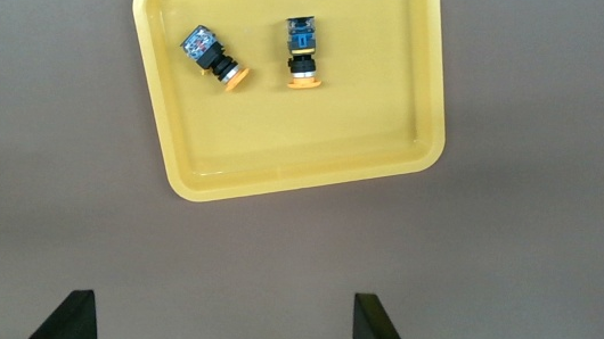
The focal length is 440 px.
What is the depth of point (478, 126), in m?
0.539
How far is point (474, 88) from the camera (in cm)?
52.7
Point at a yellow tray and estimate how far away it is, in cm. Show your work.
Location: (262, 137)
Endpoints: (149, 91), (440, 50)
Apparent span = √((440 − 149)² + (91 − 50)²) = 294 px
Real span ≈ 33.1 cm
Distance = focal length × real span / apparent span = 440 × 33.1 / 294 = 49.5 cm
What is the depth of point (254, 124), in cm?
53.9
